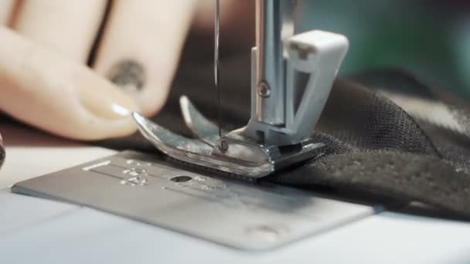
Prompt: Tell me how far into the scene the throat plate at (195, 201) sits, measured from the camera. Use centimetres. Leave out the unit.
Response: 23.3

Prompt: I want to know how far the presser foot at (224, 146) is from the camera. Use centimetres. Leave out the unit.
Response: 24.8

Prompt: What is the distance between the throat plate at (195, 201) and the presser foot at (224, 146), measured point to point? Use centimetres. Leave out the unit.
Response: 1.9

